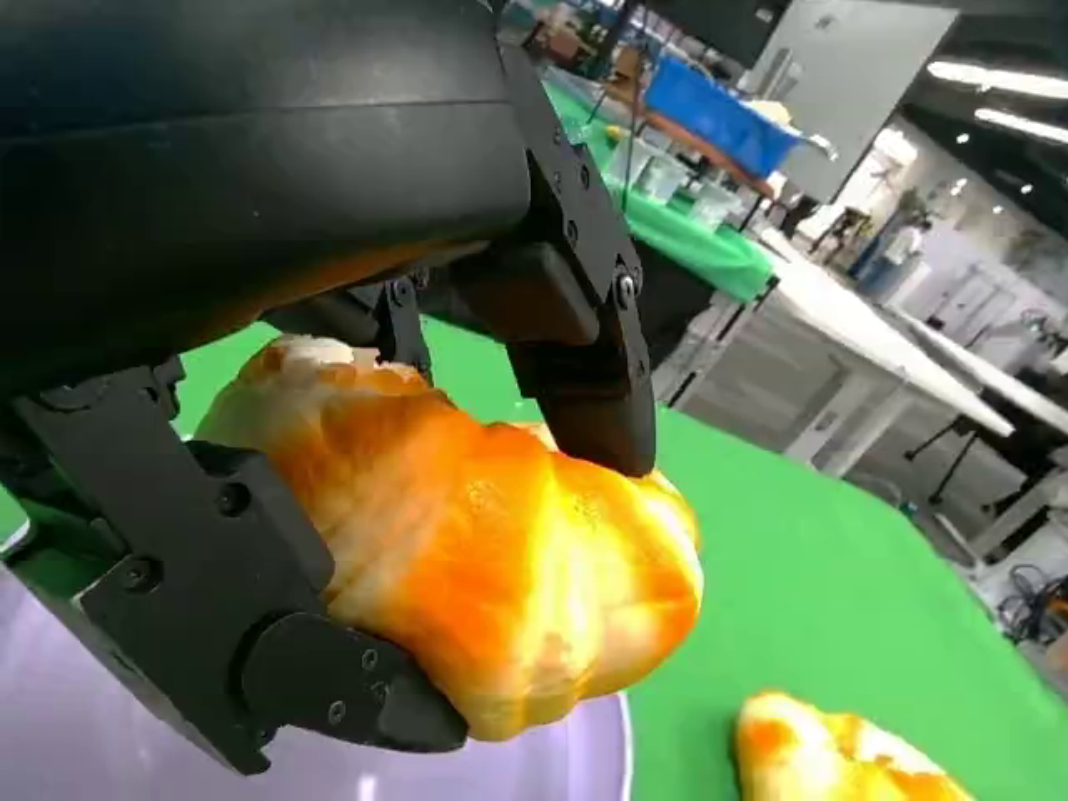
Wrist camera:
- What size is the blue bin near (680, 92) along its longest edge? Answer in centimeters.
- 22.4 cm
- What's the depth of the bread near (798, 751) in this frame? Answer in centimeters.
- 24.8 cm
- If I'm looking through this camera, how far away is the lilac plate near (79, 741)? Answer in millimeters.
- 161 mm
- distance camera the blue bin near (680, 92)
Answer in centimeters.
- 94.3 cm
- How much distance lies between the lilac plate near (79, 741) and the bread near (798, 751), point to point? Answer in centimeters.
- 23.5 cm
